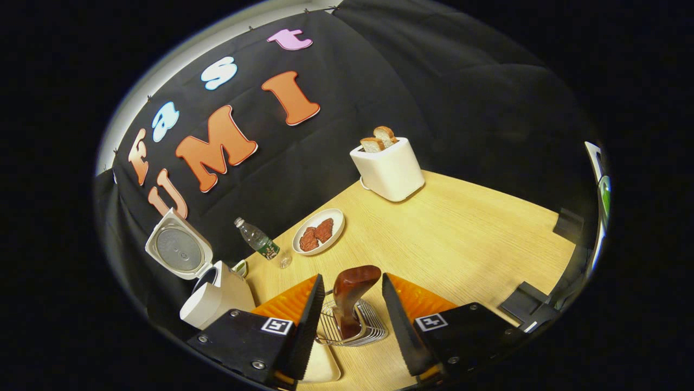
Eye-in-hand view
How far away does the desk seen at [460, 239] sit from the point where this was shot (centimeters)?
25.9 centimeters
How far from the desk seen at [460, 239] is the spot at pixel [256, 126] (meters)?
0.801 meters
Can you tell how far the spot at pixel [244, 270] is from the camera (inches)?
22.5 inches
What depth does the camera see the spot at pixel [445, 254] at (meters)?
0.254 meters
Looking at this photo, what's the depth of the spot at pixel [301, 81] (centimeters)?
57.9 centimeters
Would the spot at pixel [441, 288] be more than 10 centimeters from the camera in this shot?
Yes
